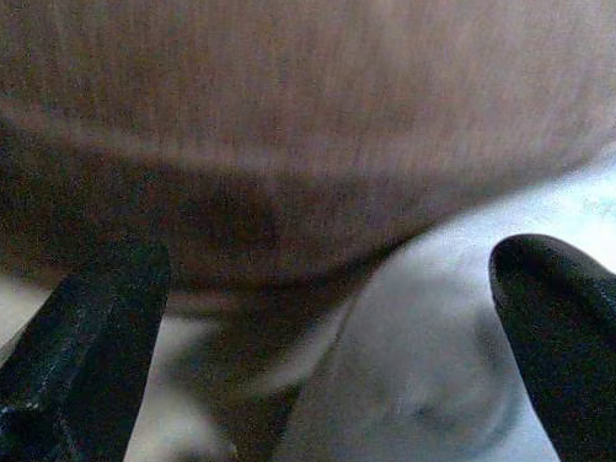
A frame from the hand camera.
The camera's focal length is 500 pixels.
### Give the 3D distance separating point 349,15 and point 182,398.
about 38.9 cm

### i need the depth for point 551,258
about 8.7 cm

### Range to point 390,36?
about 14.0 cm

